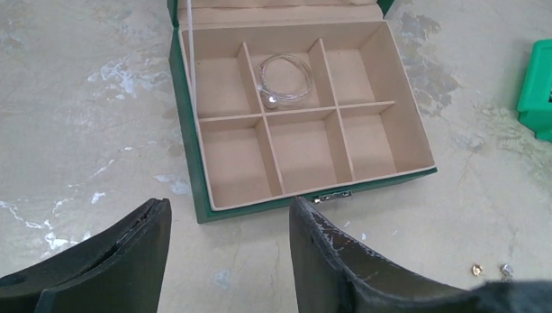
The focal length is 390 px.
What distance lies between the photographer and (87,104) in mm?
350

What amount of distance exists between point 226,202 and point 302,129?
113mm

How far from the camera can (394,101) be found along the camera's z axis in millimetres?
419

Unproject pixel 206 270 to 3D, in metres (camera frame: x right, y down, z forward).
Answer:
(-0.063, 0.102, 0.347)

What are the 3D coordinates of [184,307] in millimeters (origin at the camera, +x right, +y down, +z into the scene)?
(-80, 130, 333)

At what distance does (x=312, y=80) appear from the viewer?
431mm

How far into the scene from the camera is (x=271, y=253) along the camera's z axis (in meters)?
0.371

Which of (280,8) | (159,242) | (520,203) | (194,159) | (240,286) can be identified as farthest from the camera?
(520,203)

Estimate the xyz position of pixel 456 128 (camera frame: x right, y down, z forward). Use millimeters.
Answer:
(218, -34, 485)

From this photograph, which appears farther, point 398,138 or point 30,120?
point 398,138

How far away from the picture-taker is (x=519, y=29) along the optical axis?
0.574 meters

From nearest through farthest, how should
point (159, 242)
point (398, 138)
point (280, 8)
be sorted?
point (159, 242) < point (280, 8) < point (398, 138)

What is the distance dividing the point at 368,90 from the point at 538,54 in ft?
0.836

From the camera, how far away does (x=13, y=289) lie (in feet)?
0.197

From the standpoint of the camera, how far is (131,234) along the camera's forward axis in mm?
100

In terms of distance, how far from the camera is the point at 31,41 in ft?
1.140

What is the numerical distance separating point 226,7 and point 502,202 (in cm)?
38.7

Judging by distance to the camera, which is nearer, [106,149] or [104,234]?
[104,234]

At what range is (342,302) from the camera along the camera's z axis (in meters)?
0.071

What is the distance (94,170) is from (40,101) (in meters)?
0.081

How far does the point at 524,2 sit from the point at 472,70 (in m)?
0.184

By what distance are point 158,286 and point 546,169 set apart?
0.545m

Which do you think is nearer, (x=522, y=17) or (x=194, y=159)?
(x=194, y=159)
